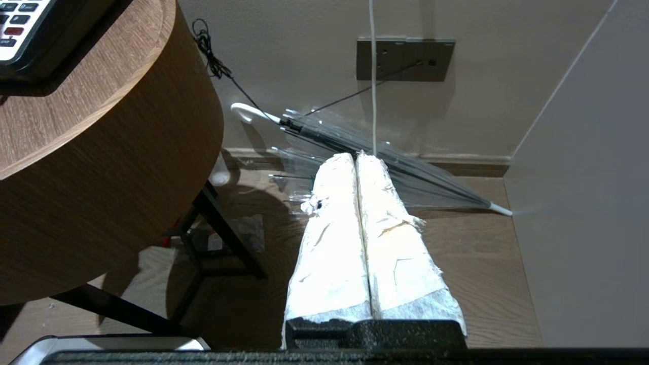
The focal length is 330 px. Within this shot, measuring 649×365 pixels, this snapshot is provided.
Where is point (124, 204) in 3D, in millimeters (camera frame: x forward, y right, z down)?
(302, -188, 19)

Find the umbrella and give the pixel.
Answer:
(386,157)

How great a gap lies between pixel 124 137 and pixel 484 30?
57.1 centimetres

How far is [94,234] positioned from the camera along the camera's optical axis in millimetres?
299

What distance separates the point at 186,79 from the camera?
1.094 ft

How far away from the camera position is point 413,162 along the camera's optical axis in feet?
2.590

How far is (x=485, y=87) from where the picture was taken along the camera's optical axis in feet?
2.166

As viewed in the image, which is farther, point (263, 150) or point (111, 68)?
point (263, 150)

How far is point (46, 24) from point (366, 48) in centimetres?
46.6

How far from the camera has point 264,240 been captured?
2.772 ft

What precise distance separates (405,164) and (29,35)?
0.677 m

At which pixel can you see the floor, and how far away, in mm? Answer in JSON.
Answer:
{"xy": [472, 263], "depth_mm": 772}

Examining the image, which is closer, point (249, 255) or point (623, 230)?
point (623, 230)

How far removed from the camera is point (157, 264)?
822 mm

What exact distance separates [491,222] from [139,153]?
2.624ft

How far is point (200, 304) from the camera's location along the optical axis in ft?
2.531

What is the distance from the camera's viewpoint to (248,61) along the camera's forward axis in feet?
2.144

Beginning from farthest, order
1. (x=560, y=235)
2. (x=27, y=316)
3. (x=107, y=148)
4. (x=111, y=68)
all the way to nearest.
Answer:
(x=27, y=316) → (x=560, y=235) → (x=111, y=68) → (x=107, y=148)

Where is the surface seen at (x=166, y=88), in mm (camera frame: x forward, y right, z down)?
(302, -149, -89)
